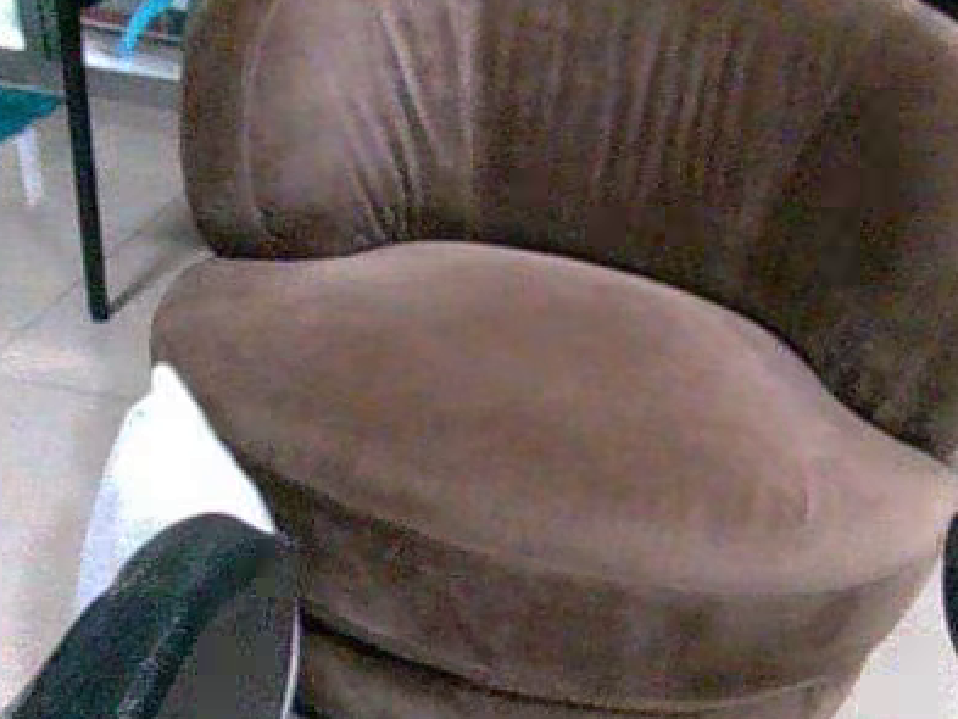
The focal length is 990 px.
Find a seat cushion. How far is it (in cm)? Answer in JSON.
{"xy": [561, 481], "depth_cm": 74.8}
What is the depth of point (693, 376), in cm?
88.9
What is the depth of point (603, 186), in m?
1.076
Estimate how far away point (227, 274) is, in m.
0.964
